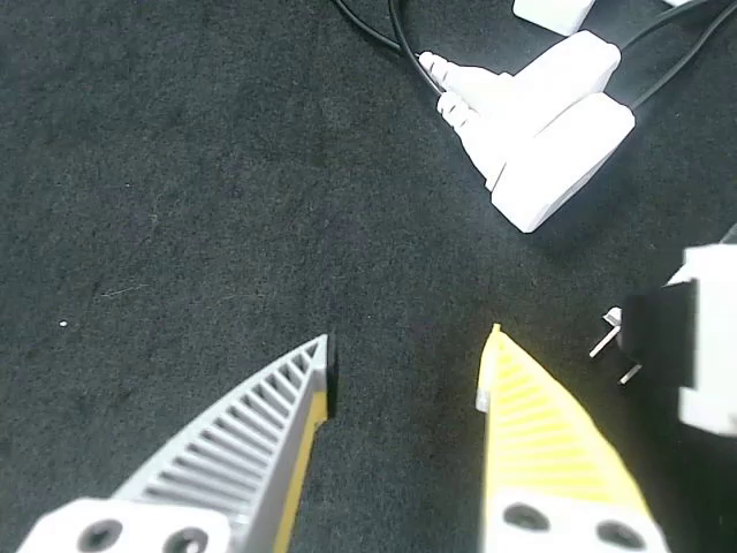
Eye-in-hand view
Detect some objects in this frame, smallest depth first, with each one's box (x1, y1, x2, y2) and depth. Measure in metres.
white power adapter: [492, 93, 636, 233], 0.175 m
white power plug: [420, 31, 635, 233], 0.185 m
black cable: [631, 0, 737, 111], 0.218 m
black cable: [332, 0, 402, 54], 0.229 m

